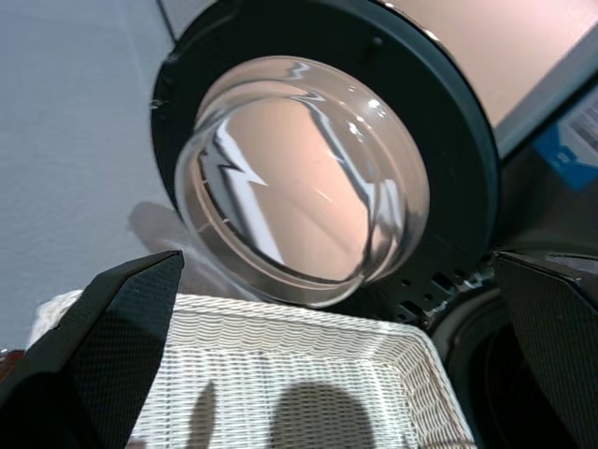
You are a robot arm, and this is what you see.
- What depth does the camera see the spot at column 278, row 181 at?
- 40.2 centimeters
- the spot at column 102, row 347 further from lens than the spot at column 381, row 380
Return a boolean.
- False
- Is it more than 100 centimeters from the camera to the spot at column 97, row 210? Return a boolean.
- False
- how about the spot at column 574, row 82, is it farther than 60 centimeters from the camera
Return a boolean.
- False
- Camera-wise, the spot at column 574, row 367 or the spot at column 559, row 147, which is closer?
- The spot at column 574, row 367
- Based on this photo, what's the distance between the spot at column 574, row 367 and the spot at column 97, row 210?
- 84.9 centimeters
